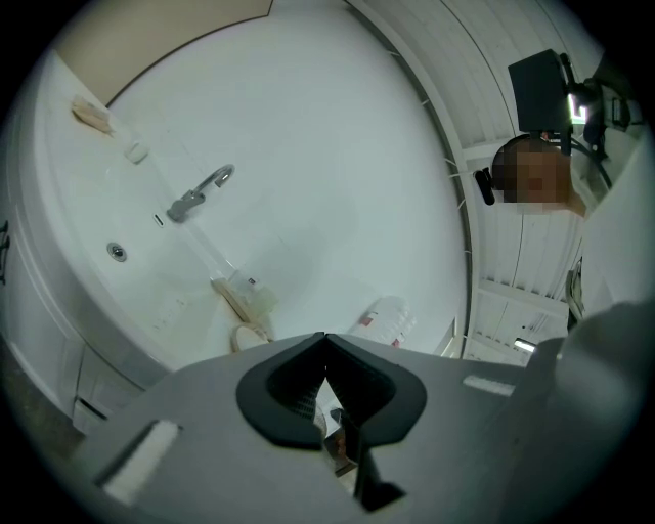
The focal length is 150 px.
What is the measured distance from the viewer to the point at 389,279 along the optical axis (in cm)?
95.0

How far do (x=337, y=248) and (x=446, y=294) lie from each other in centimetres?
158.3

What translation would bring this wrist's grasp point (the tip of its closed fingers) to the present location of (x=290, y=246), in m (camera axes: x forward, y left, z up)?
(0.520, 0.164, 0.109)

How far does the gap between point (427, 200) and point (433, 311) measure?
44.47 inches

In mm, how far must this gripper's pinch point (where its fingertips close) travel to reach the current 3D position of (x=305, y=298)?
619

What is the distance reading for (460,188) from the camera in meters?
1.180

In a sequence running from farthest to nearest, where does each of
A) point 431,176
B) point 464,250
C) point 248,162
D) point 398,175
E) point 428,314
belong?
point 464,250 > point 428,314 > point 431,176 > point 398,175 > point 248,162

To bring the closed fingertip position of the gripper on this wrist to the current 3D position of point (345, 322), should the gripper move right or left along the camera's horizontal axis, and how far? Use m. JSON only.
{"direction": "right", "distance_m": 0.093}

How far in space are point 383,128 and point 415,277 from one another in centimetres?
105.0

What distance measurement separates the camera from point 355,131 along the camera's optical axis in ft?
2.160

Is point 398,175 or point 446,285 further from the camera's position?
point 446,285

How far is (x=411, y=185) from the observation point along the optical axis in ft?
2.988

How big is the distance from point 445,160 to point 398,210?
3.110 feet

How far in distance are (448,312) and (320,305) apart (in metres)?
1.936

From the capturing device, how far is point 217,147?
1.385 ft

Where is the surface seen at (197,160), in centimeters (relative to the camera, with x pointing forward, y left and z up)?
(39.8, 47.1, 35.9)

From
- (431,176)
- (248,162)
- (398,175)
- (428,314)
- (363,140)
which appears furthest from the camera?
(428,314)

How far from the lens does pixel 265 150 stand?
0.506m

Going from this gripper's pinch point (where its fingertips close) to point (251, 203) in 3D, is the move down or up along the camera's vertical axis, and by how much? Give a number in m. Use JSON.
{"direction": "up", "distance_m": 0.266}

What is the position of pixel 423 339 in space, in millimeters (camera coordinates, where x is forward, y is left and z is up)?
(1430, -1049, -879)

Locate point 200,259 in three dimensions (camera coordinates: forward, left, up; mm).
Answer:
(430, 426, 0)

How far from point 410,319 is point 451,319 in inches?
70.64

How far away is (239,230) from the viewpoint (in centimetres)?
52.7

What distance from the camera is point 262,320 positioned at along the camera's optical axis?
48.7 centimetres

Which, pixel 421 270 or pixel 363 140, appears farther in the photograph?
pixel 421 270

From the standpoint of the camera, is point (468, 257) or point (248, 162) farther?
point (468, 257)

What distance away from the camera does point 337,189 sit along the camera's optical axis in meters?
0.679
